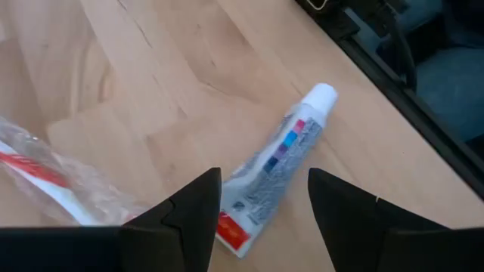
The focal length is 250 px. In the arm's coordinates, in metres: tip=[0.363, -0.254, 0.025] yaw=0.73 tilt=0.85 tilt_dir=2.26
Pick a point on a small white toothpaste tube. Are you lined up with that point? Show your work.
Small white toothpaste tube: at (254, 187)
Where the gripper would land if lowered vertically: (264, 186)
Offset right in the image ≈ -0.005 m
Offset up in the image ≈ 0.000 m
Image right, in the arm's axes = (cos(yaw), sin(yaw)) = (cos(0.73), sin(0.73)) = (0.745, 0.667)
Image up, in the arm's axes = (-sin(yaw), cos(yaw)) = (-0.667, 0.745)
Move = offset right * image right + offset up * image up = -0.005 * (0.745, 0.667) + 0.000 * (-0.667, 0.745) = (-0.004, -0.003) m
Goal = tip + move = (0.363, -0.254) + (-0.004, -0.003) = (0.359, -0.257) m
Distance to move = sqrt((-0.004)^2 + (-0.003)^2) = 0.005 m
Lined up (within 0.02 m)? 0.005 < 0.02, so yes
